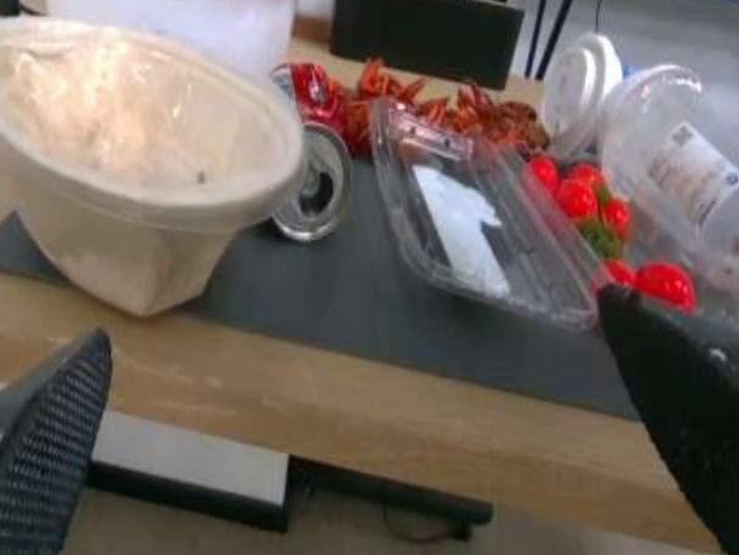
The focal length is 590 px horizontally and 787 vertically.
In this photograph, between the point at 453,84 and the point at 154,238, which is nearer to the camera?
the point at 154,238

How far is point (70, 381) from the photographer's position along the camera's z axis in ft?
0.312

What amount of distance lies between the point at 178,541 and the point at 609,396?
927 millimetres

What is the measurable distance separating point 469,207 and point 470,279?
0.105m

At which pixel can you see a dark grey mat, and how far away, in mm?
(399,305), 298 mm

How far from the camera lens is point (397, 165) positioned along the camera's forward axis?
38.7 centimetres

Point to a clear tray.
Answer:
(471, 221)

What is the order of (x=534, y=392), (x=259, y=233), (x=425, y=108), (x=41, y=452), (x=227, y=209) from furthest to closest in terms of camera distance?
(x=425, y=108), (x=259, y=233), (x=534, y=392), (x=227, y=209), (x=41, y=452)

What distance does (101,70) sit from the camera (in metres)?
0.317

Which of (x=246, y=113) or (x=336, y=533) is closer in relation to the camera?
(x=246, y=113)

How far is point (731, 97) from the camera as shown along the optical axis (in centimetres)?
288.8

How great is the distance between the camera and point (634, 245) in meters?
0.398

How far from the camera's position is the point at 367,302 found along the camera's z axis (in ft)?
0.972

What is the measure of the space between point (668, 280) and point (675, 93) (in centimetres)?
16.7

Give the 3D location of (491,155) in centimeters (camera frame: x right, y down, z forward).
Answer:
(8.5, -6.4, 42.9)

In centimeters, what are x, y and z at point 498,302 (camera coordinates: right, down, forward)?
(5.8, 0.9, 27.7)

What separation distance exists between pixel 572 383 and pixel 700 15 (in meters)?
2.967

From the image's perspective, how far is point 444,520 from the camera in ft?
3.985

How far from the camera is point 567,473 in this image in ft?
0.784
